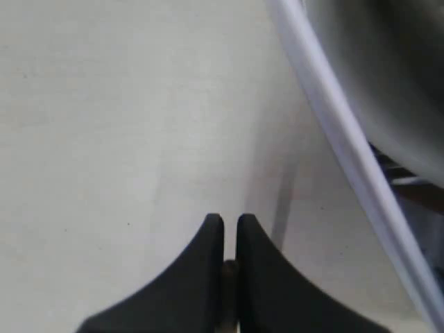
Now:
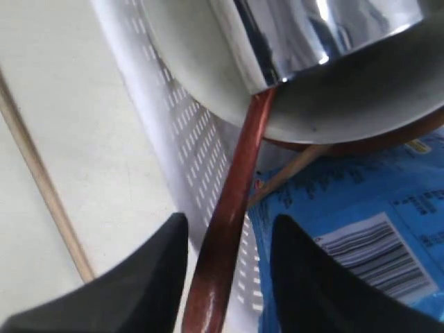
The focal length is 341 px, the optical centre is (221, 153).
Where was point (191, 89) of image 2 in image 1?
[420, 162]
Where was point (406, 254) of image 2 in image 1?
out of view
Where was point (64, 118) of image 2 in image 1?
[179, 228]
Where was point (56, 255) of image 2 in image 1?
out of view
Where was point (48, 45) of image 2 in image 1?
[159, 146]
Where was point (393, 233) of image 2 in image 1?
out of view
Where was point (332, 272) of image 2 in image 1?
on the gripper
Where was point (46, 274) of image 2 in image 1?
out of view
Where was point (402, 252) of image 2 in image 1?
out of view
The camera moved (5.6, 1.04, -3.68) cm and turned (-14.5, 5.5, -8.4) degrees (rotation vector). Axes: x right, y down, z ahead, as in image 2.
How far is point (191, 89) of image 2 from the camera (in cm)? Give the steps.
Match in image 1: (420, 162)
Lens distortion: small
Without the rotation = (420, 162) rotated by (14.5, -5.5, 8.4) degrees = (384, 102)
Shift in x = 384 - 191 = 193 px
Pixels from centre = 384 - 221 = 163 px
Depth = (focal length * move right - pixels from centre * move ahead) / shift = (341 * 5.6 - 163 * (-3.68)) / 193 = (1909.6 - (-599.84)) / 193 = 2509.44 / 193 = 13.0 cm
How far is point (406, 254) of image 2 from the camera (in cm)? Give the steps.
Match in image 1: out of view, so can't triangulate
Depth by eye ~ 10.5 cm
